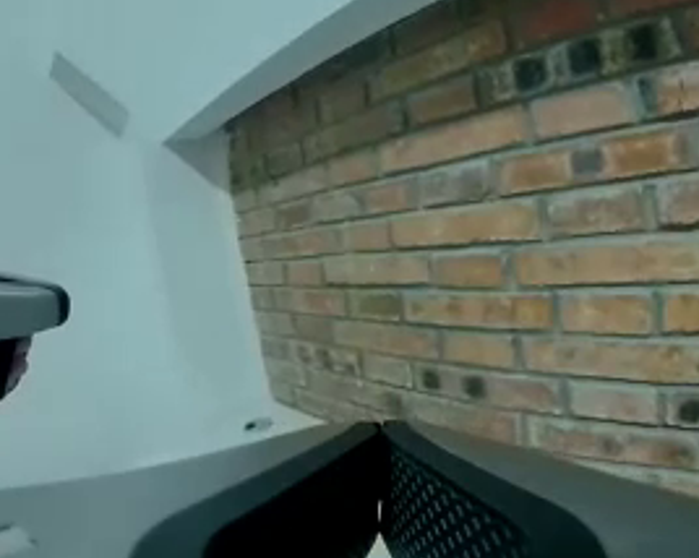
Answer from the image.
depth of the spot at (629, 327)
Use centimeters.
Estimated at 38.4 centimeters.

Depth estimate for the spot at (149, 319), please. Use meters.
0.913 meters.

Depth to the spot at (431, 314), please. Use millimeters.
Looks like 584 millimeters.

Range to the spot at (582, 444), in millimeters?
Close to 452 millimeters.

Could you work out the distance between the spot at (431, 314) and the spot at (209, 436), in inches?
About 24.0 inches.

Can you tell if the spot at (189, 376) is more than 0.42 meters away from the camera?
yes

